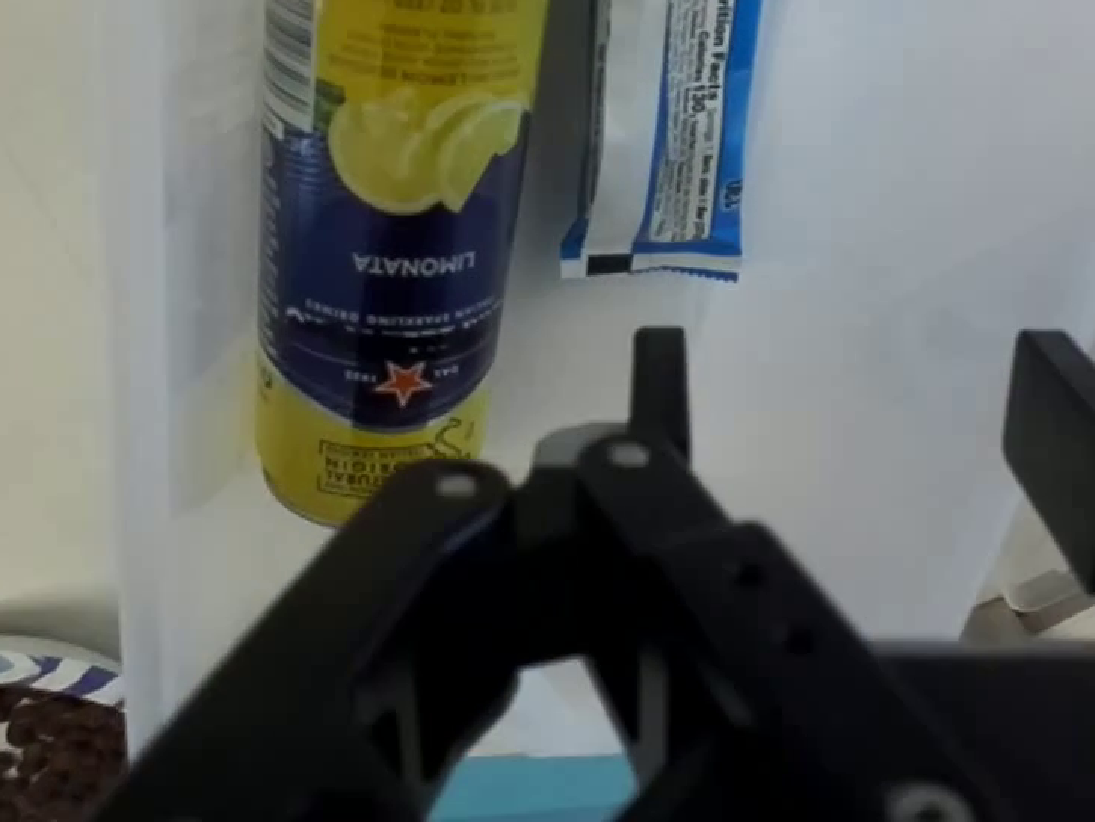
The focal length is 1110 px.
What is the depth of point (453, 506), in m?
0.112
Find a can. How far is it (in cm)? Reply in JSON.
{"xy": [405, 8], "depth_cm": 20.9}
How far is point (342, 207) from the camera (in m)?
0.227
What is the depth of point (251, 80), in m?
0.269
